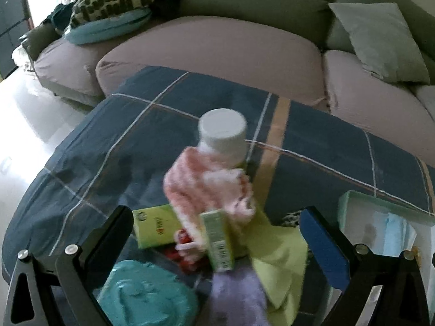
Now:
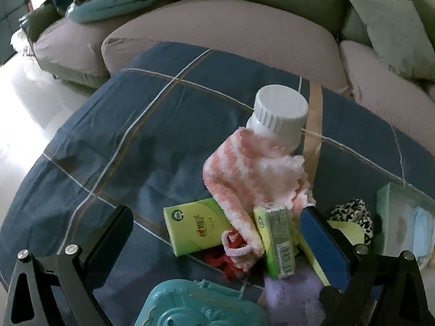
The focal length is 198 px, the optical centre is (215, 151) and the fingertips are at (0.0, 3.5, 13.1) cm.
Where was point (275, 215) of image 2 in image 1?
[209, 218]
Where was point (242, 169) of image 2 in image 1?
[190, 180]
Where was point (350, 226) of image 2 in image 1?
[296, 232]
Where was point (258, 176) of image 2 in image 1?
[203, 186]
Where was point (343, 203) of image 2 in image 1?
[294, 211]
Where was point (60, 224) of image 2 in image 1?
[56, 225]
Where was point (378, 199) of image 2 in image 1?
[339, 206]
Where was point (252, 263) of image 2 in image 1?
[197, 257]
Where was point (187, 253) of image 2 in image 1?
[149, 247]
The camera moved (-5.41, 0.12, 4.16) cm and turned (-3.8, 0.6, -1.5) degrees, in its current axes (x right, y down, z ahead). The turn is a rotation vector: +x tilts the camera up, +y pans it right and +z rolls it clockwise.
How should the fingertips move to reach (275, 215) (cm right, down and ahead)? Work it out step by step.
Same point in image 1: (209, 218)
Lens distortion: too large to triangulate
Depth ≈ 14.1 cm
Right of the camera ≈ 4.6 cm
Down from the camera ≈ 4.9 cm
From the fingertips = (right, down, depth) − fingertips = (4.6, 4.9, 14.1) − (0.0, 3.5, 13.1) = (4.6, 1.4, 1.0) cm
Is that point where the fingertips would close? maybe
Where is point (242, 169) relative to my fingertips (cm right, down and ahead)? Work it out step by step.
Same point in image 1: (190, 180)
Lens distortion: small
Without the rotation = (190, 180) rotated by (3.8, -0.6, 1.5) degrees = (188, 166)
Shift in x = 188 − 242 = -54 px
Pixels from centre = 188 − 215 = -27 px
Depth = (focal length × move right − pixels from centre × move ahead) / shift = (198 × (-5.41) − (-27) × 4.16) / (-54) = (-1071.18 − (-112.32)) / (-54) = -958.86 / (-54) = 17.8 cm
Right of the camera = (x − centre x) × depth / focal length = (242 − 215) × 17.8 / 198 = 2.4 cm
Down from the camera = (y − centre y) × depth / focal length = (169 − 151) × 17.8 / 198 = 1.6 cm
From the fingertips = (right, down, depth) − fingertips = (2.4, 1.6, 17.8) − (0.0, 3.5, 13.1) = (2.4, -1.9, 4.7) cm
Is that point where the fingertips would close? no
